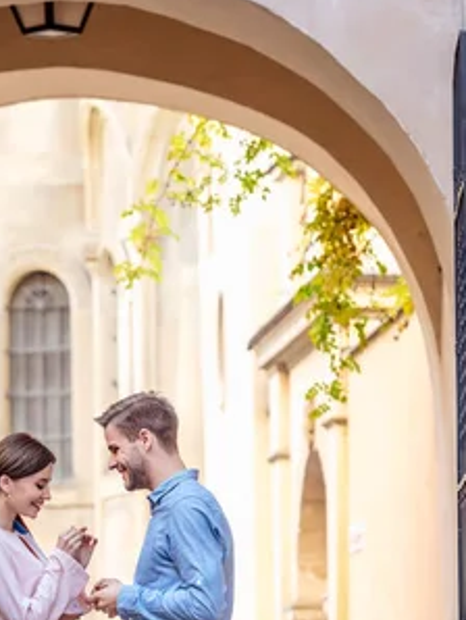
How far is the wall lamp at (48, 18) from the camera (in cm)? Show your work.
Edge pixels: (9, 8), (93, 8)
Real size ≈ 33.4 cm
Size in pixels = 93 - 9 = 84 px
Focal length ≈ 2600 px
Depth = focal length * real size / size in pixels = 2600 * 33.4 / 84 = 1033.8 cm
